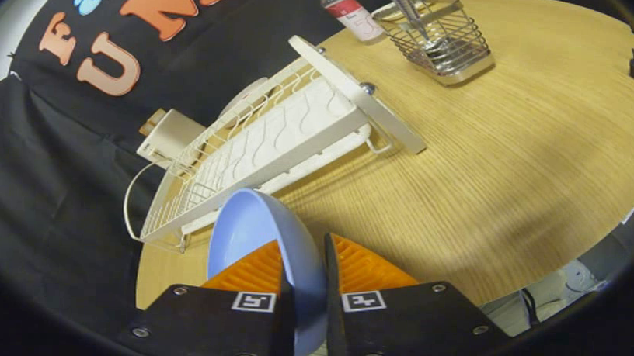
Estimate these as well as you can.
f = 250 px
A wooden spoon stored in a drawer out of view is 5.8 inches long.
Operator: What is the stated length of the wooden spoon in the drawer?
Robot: 5.8 inches
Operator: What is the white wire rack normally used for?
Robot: It is normally used to hold washed dishes while they dry.
Operator: The red label @ 346,8: less than 7 inches from camera? True or false?
Robot: False
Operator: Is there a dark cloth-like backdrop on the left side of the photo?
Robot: Yes, there is.
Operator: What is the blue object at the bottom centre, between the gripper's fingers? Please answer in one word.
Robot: Bowl
